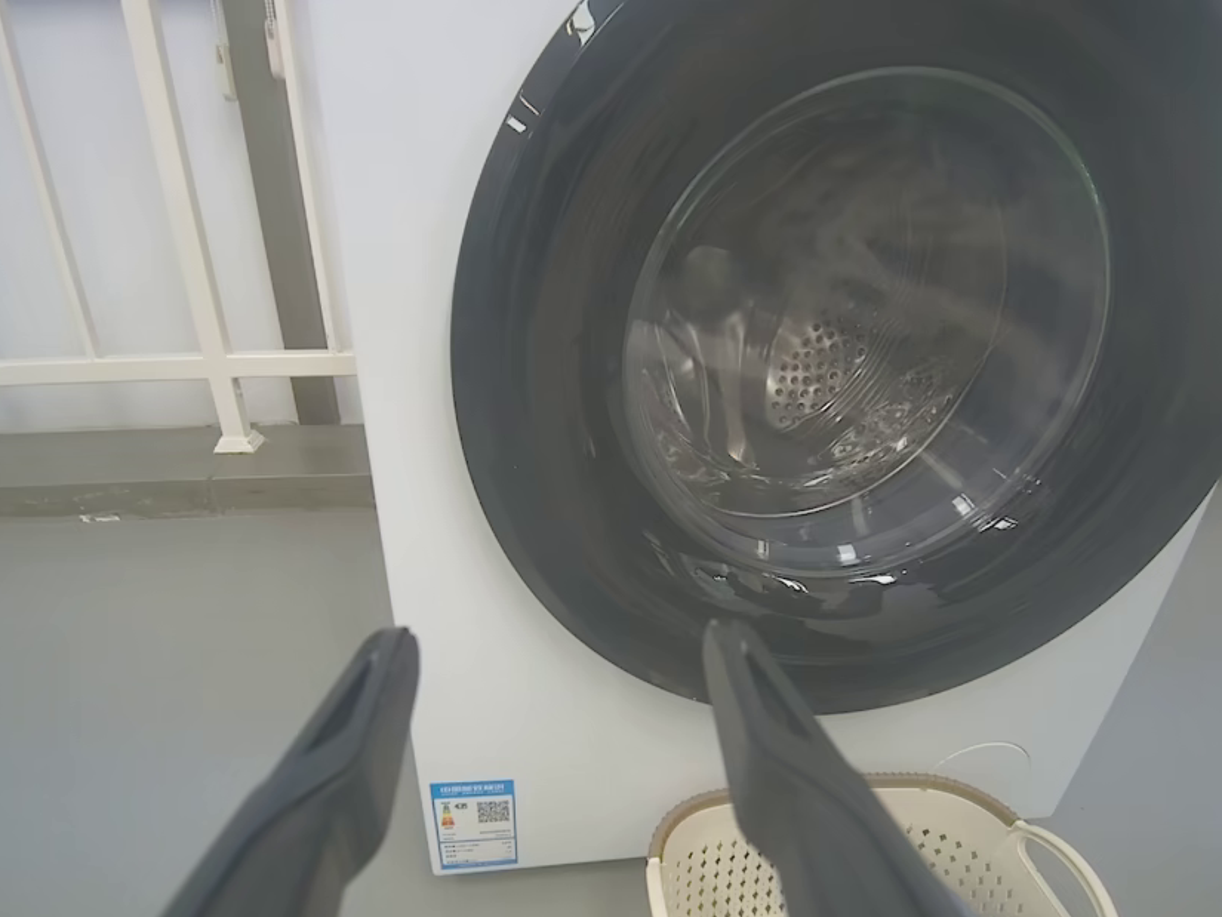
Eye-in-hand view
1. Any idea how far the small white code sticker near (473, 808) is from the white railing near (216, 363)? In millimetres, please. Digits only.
784
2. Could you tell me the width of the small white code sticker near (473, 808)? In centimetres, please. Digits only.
6.0
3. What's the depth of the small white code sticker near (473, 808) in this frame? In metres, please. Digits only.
0.560
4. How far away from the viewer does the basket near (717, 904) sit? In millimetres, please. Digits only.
575
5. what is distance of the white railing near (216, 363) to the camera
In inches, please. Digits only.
41.1
